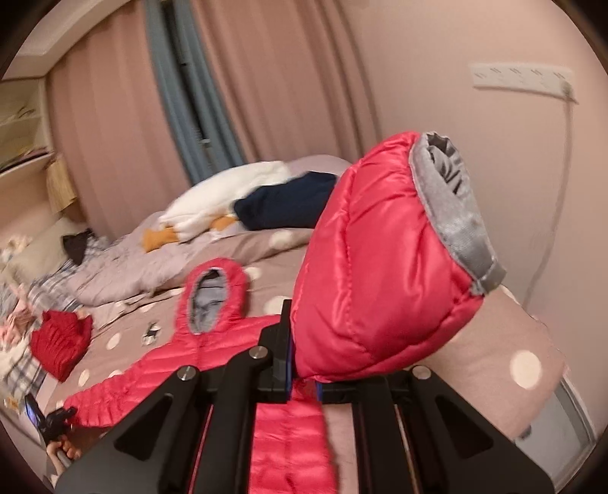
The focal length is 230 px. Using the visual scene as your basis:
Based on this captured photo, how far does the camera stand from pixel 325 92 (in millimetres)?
1149

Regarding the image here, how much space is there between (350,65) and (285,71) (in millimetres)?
392

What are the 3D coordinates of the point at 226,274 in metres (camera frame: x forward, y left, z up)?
(0.572, 0.198, -0.065)

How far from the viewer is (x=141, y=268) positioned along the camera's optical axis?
762mm

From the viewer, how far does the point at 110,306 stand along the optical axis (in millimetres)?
685

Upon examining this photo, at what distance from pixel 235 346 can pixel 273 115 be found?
1232 mm

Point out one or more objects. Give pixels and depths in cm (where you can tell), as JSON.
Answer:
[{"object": "power strip", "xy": [521, 76]}, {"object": "hood", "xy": [213, 296], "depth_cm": 55.7}]

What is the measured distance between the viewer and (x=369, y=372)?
0.061 metres

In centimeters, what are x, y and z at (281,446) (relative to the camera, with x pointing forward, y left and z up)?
(22.7, 3.0, -26.4)

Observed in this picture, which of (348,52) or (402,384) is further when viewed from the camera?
(348,52)

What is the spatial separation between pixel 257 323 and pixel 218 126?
3.869 ft

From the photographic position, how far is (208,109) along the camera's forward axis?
1.077 meters

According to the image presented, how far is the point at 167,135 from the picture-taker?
111.5 centimetres

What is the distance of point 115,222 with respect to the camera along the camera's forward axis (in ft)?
4.207

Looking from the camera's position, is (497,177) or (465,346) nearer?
(465,346)

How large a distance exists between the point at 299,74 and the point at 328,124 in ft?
1.174

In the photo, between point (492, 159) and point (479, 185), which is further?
point (479, 185)

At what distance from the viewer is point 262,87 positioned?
3.537 ft
